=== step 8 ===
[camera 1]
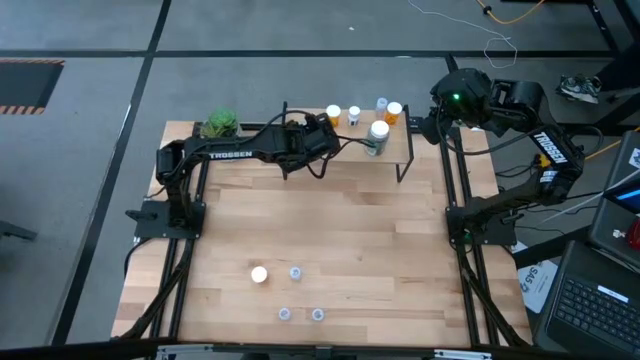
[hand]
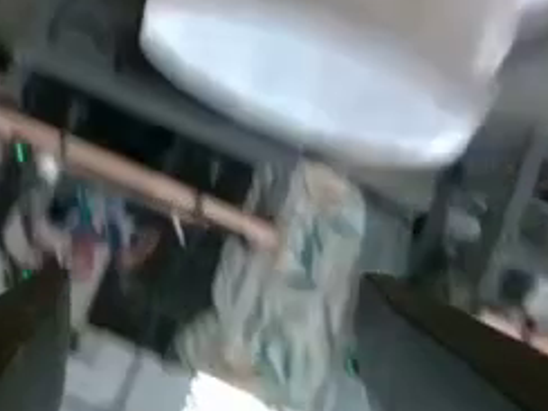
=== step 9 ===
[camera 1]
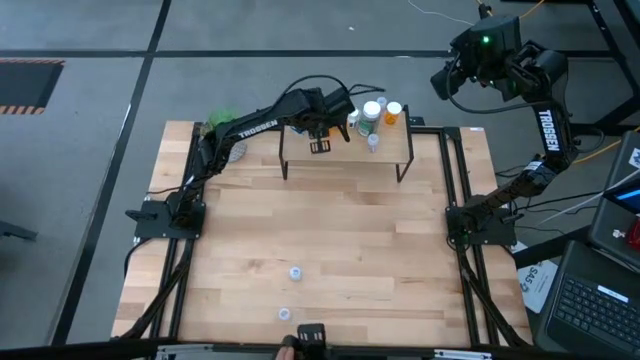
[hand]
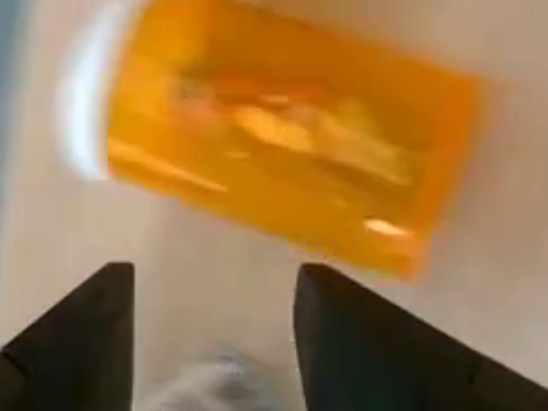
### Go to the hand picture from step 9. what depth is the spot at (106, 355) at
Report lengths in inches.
3.1 inches, roughly.

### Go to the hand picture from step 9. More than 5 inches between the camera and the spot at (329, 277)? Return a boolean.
false

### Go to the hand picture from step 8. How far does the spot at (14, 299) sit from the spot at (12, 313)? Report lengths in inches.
That's roughly 0.2 inches.

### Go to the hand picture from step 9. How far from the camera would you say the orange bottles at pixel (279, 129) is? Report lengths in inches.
The orange bottles at pixel (279, 129) sits about 6.1 inches away.

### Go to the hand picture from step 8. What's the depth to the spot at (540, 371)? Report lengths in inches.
The camera is 3.0 inches from the spot at (540, 371).

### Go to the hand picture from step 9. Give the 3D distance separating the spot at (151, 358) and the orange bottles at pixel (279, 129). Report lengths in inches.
Approximately 2.8 inches.

